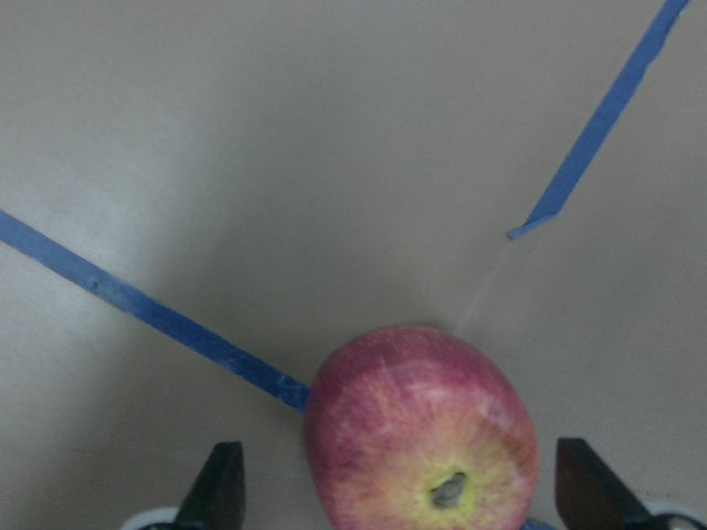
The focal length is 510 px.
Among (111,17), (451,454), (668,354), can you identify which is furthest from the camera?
(668,354)

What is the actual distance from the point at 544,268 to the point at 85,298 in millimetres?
182

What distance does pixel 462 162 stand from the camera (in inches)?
8.07

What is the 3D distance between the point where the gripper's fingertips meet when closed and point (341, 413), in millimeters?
21

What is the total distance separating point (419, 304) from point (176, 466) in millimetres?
116

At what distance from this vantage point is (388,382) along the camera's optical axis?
16.4 centimetres

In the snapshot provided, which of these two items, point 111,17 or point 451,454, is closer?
point 451,454

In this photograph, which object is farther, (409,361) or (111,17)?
(111,17)

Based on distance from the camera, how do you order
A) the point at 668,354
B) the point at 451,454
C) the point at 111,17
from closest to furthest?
the point at 451,454 < the point at 111,17 < the point at 668,354

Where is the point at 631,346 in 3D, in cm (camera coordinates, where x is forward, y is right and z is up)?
(21.4, 11.5, -3.3)

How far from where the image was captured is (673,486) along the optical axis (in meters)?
0.22

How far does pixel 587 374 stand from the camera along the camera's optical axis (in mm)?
214

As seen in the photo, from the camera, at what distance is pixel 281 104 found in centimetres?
19.9

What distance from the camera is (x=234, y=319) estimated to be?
0.20m

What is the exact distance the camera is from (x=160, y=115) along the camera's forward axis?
0.642 feet

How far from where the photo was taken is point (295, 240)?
202 millimetres

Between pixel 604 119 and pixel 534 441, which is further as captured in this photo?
pixel 604 119

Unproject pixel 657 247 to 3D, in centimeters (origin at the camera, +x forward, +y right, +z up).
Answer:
(21.3, 12.5, 0.8)

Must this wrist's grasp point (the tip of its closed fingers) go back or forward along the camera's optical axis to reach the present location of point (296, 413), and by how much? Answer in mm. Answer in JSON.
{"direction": "forward", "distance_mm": 46}

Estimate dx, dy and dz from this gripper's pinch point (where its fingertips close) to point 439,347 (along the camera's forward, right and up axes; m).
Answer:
(0.016, 0.016, 0.030)

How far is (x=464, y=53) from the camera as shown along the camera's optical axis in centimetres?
20.3

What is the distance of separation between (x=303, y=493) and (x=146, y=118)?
0.525 ft

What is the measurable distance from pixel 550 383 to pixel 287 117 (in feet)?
0.50

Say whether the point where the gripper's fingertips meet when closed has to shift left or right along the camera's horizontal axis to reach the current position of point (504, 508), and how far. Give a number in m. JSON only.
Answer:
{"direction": "right", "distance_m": 0.034}

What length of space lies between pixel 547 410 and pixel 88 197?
202 mm

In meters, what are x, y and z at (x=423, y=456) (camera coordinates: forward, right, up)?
(0.155, 0.020, -0.057)
